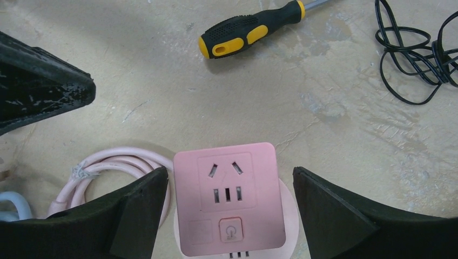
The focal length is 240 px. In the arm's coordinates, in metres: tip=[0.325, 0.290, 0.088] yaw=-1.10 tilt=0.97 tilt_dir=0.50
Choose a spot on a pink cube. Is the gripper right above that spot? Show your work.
Pink cube: at (229, 199)
Going straight down, the gripper lands at: (230, 174)
Gap right in the picture ≈ 0.001 m
Gap up in the picture ≈ -0.014 m
Picture right, in the arm's axes = (cos(yaw), sin(yaw)) = (cos(-1.10), sin(-1.10)) = (0.454, -0.891)
Picture up, in the arm's axes = (-sin(yaw), cos(yaw)) = (0.891, 0.454)
Move = gap right × picture right + gap up × picture up = 0.001 × (0.454, -0.891) + (-0.014) × (0.891, 0.454) = (-0.012, -0.007) m
Goal = tip + move = (0.325, 0.290) + (-0.012, -0.007) = (0.313, 0.283) m
Length of the move = √((-0.012)² + (-0.007)²) = 0.014 m
Lined up (within 0.02 m)? 0.014 < 0.02, so yes
